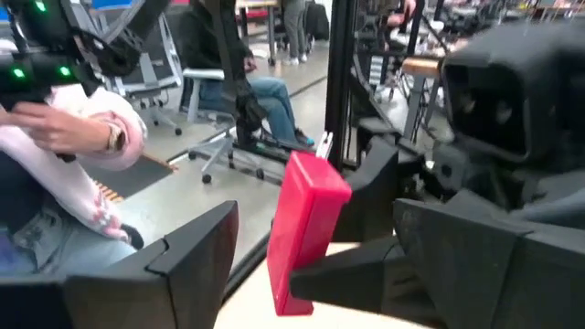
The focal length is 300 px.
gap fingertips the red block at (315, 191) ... 0.009 meters
